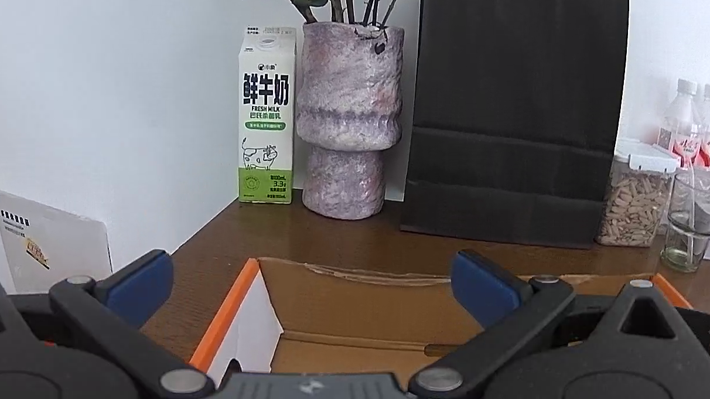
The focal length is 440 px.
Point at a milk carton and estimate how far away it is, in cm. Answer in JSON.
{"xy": [267, 117], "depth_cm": 56.7}
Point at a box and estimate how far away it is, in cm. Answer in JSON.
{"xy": [352, 278], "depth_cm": 30.4}
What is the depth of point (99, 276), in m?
0.867
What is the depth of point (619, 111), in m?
0.421
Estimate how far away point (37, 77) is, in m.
0.793
